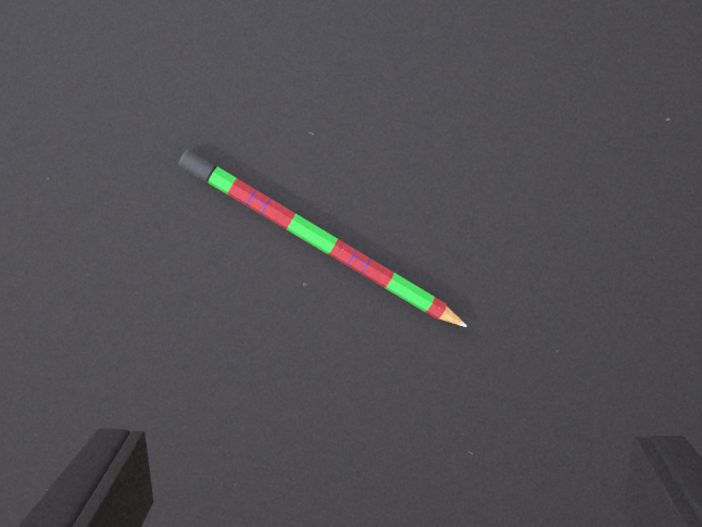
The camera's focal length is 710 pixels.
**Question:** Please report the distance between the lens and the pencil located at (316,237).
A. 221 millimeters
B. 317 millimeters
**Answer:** B

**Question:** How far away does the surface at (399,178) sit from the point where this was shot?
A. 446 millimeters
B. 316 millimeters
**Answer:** B

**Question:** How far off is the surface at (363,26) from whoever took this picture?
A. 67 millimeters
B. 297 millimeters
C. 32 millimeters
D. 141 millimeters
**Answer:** B

